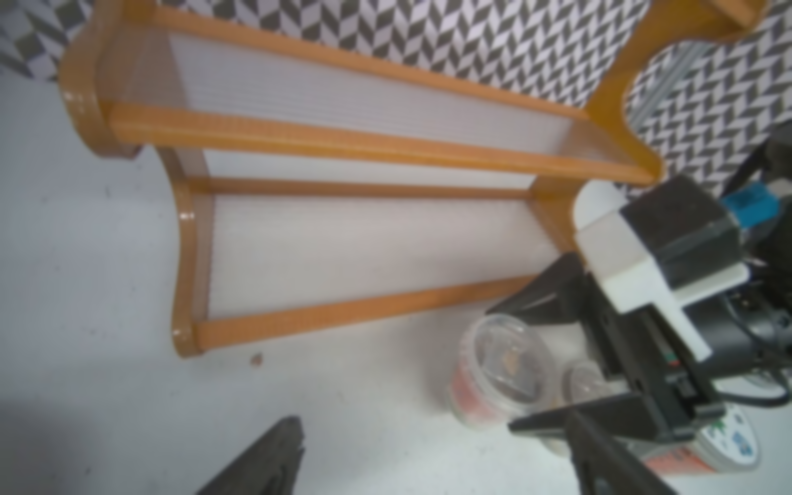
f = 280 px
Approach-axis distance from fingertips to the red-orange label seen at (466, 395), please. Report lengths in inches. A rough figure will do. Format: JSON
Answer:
{"estimate_in": 3}
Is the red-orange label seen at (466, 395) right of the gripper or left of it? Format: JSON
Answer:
{"estimate": "right"}
